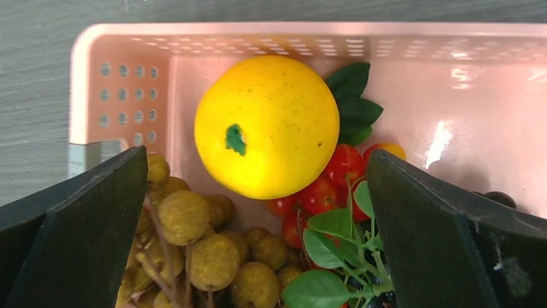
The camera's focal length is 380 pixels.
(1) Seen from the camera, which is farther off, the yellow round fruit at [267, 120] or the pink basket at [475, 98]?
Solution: the pink basket
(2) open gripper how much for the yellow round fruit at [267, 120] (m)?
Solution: about 0.077 m
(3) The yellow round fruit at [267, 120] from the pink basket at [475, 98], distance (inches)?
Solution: about 5.2 in
